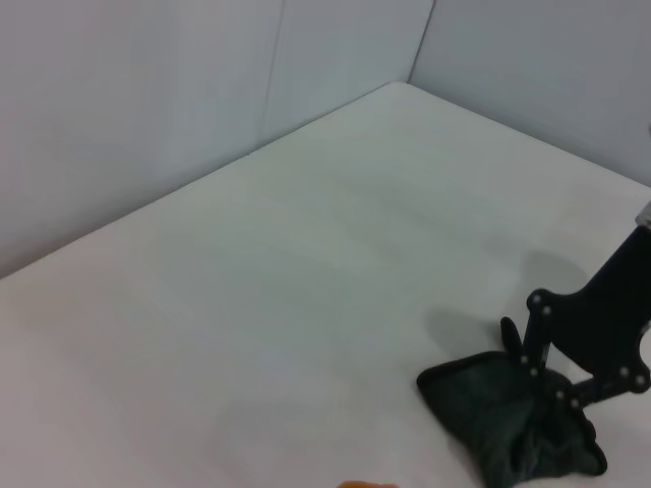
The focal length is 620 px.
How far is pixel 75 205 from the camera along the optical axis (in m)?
0.478

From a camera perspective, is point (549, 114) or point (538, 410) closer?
point (538, 410)

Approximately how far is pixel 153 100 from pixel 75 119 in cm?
7.2

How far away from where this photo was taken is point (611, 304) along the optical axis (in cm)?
40.5

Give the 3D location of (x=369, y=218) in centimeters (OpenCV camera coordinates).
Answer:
(5.0, -2.8, 61.0)

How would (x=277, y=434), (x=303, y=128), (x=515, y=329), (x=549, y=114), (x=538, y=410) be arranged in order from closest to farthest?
1. (x=277, y=434)
2. (x=538, y=410)
3. (x=515, y=329)
4. (x=303, y=128)
5. (x=549, y=114)

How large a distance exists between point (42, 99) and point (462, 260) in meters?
0.382

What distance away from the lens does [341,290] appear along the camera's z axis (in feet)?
1.680

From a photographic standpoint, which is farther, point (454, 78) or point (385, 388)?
point (454, 78)

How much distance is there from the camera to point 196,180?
589 millimetres

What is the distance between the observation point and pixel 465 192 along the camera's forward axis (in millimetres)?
700

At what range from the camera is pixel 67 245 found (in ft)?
1.568

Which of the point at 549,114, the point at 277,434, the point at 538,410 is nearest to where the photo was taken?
the point at 277,434

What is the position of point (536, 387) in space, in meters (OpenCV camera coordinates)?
(0.155, 0.101, 0.446)

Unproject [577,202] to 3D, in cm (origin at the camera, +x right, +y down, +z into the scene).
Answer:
(30.9, -5.3, 74.6)

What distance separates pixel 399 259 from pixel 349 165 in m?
0.163

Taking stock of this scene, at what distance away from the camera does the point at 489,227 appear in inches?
25.64

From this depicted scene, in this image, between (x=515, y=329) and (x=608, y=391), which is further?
(x=515, y=329)

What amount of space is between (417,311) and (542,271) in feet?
0.548

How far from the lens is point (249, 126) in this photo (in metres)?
0.631

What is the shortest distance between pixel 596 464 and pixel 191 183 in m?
0.408

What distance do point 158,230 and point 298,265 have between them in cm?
12.1

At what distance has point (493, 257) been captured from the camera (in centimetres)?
60.6
